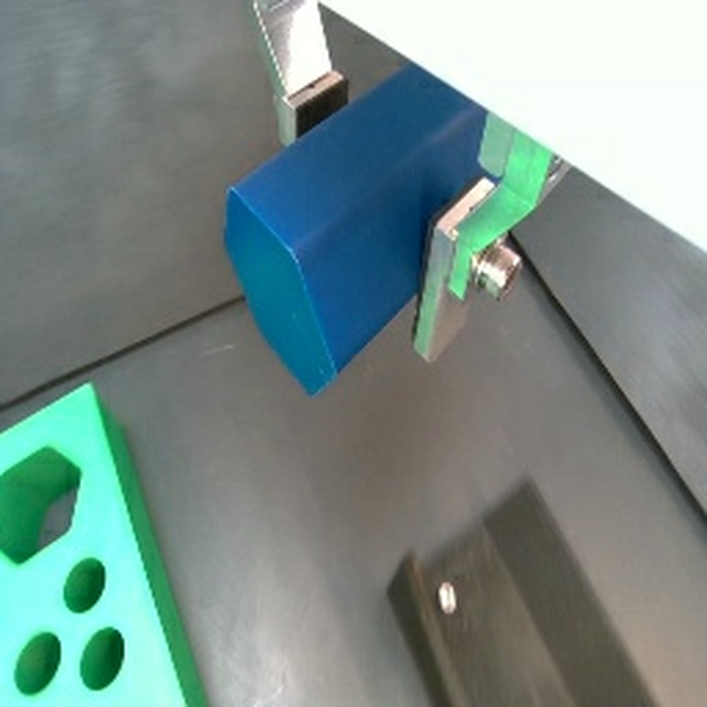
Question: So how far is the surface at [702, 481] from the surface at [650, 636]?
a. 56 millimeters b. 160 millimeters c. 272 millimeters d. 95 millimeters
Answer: d

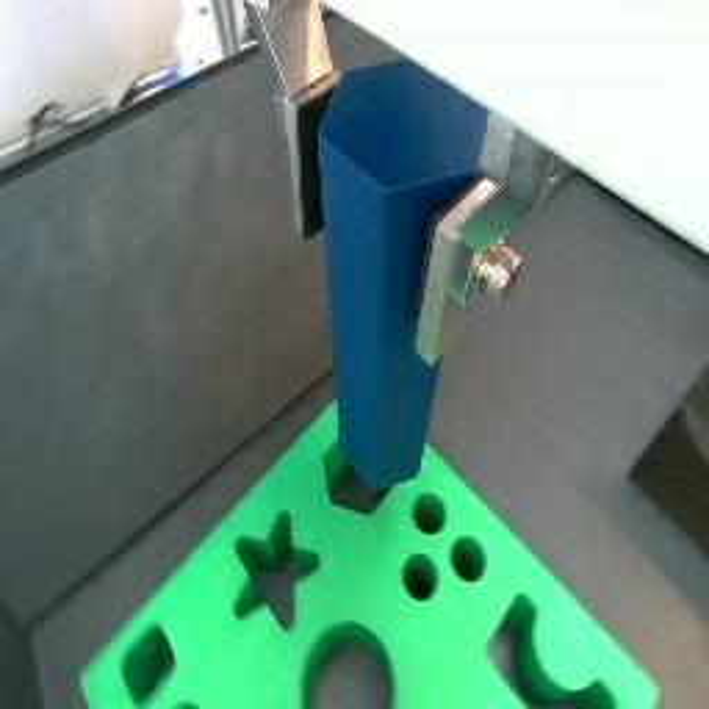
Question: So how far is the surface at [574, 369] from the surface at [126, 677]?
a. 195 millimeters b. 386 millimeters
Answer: b

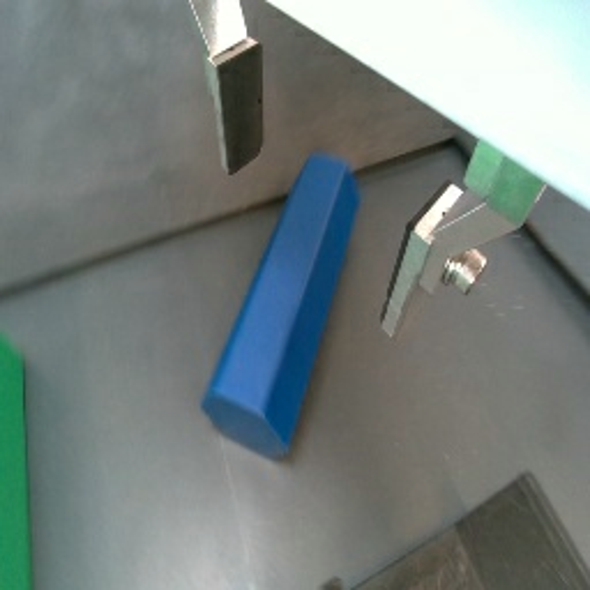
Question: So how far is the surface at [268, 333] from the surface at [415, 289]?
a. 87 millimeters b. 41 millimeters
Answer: a

